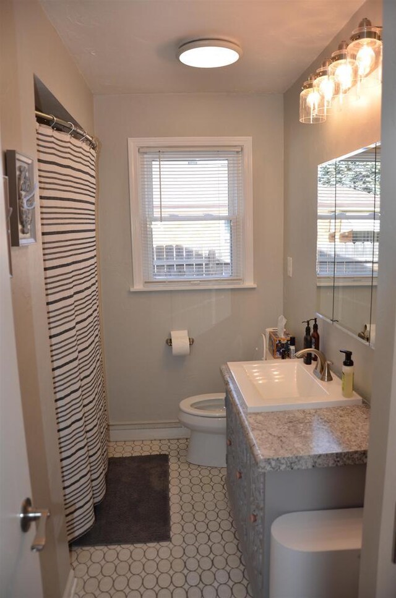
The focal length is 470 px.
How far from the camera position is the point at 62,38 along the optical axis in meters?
2.18

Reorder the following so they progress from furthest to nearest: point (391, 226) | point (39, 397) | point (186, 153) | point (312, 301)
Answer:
1. point (186, 153)
2. point (312, 301)
3. point (39, 397)
4. point (391, 226)

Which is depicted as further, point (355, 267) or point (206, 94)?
point (206, 94)

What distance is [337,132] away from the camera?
2260 mm

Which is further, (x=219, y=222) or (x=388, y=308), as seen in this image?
(x=219, y=222)

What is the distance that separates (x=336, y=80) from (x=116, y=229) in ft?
5.89

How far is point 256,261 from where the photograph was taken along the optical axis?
11.1 ft

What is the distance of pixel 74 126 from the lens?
8.04 feet

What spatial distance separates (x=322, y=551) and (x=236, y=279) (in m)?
2.11

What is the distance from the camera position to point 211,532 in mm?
2469

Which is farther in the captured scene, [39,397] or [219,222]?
[219,222]

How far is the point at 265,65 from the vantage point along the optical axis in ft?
8.57

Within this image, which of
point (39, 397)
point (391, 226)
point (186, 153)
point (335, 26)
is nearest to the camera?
point (391, 226)

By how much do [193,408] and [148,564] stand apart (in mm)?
1007

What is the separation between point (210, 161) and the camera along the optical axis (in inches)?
129

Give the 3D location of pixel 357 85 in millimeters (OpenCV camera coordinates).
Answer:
(626, -837, 1835)

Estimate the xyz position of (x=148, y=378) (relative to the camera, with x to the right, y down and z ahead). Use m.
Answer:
(-0.37, 0.59, 3.46)

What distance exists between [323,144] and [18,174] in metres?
1.60

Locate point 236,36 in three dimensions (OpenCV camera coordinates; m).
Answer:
(0.18, -1.23, 2.20)

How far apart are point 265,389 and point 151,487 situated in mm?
1056

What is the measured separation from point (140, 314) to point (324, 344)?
4.56 ft

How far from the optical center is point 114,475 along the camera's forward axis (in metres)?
3.02

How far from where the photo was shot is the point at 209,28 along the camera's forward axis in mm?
2100
